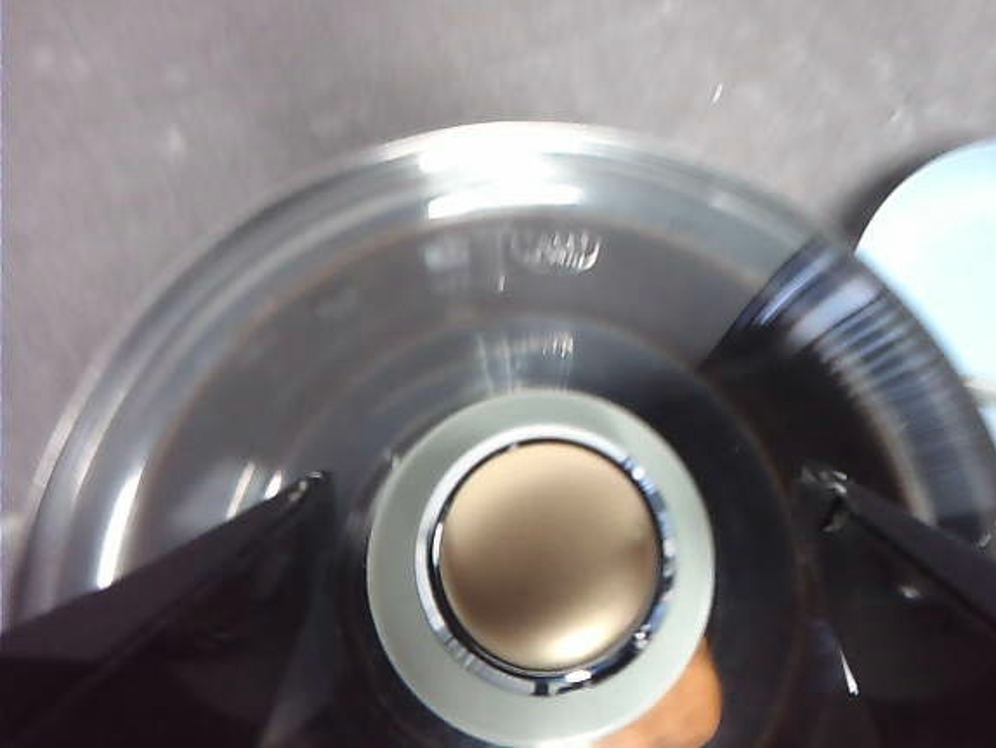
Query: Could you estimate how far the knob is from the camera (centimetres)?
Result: 14.0cm or so.
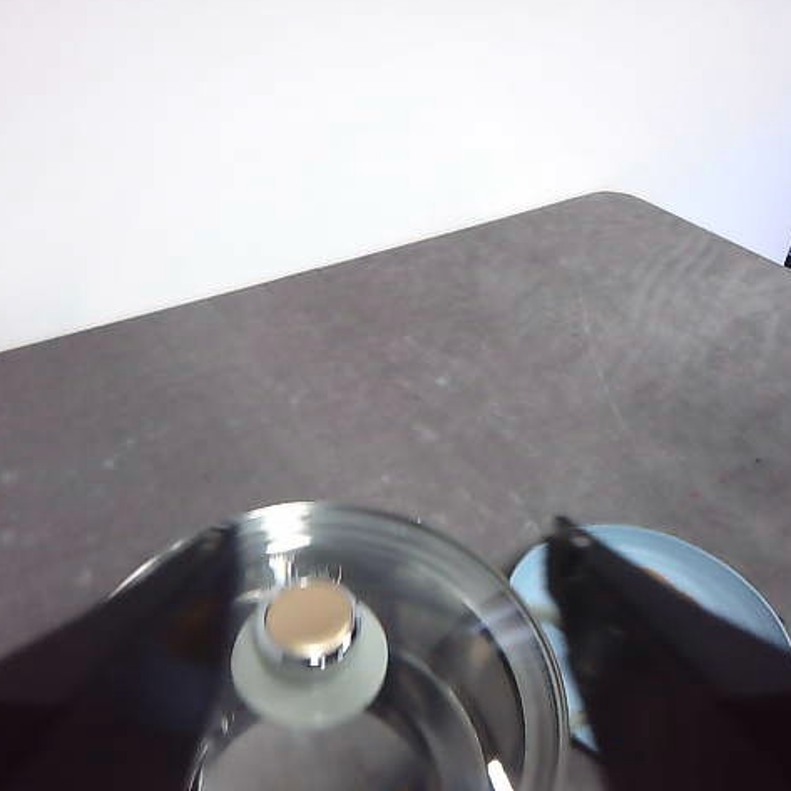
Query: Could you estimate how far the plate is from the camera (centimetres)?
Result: 58.3cm or so.
